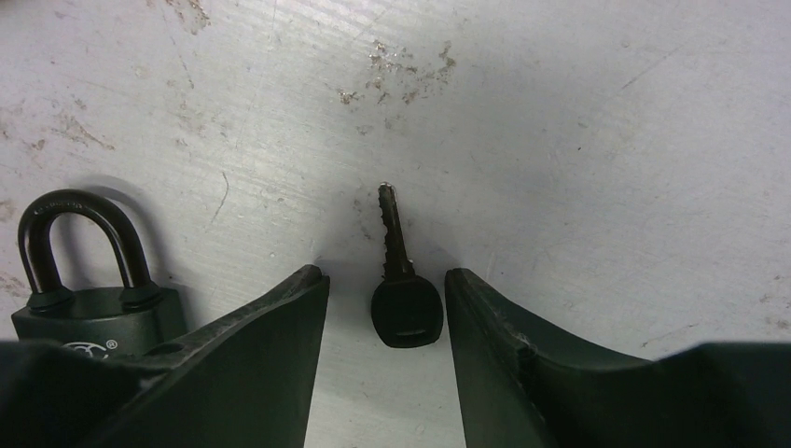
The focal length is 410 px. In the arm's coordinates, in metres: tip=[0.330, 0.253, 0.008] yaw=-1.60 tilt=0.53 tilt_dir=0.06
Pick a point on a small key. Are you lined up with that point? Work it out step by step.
Small key: at (408, 317)
Where the gripper would land: (384, 273)
Error right in the picture ~ 0.008 m
Error up in the picture ~ -0.015 m
Picture right, in the arm's axes = (cos(yaw), sin(yaw)) = (cos(-1.60), sin(-1.60)) = (-0.029, -1.000)
Picture up, in the arm's axes = (-sin(yaw), cos(yaw)) = (1.000, -0.029)
Move = error right * picture right + error up * picture up = 0.008 * (-0.029, -1.000) + (-0.015) * (1.000, -0.029) = (-0.015, -0.008) m
New position = tip + move = (0.330, 0.253) + (-0.015, -0.008) = (0.315, 0.245) m
Distance to move = sqrt((-0.015)**2 + (-0.008)**2) = 0.017 m
Lined up (within 0.02 m)? 0.017 < 0.02, so yes
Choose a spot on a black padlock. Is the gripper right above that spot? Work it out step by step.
Black padlock: at (105, 321)
Where the gripper would land: (384, 273)
Error right in the picture ~ -0.093 m
Error up in the picture ~ -0.009 m
Picture right, in the arm's axes = (cos(yaw), sin(yaw)) = (cos(-1.60), sin(-1.60)) = (-0.029, -1.000)
Picture up, in the arm's axes = (-sin(yaw), cos(yaw)) = (1.000, -0.029)
Move = error right * picture right + error up * picture up = -0.093 * (-0.029, -1.000) + (-0.009) * (1.000, -0.029) = (-0.006, 0.093) m
New position = tip + move = (0.330, 0.253) + (-0.006, 0.093) = (0.324, 0.346) m
Distance to move = sqrt((-0.006)**2 + 0.093**2) = 0.093 m
Lined up (within 0.02 m)? 0.093 >= 0.02, so no
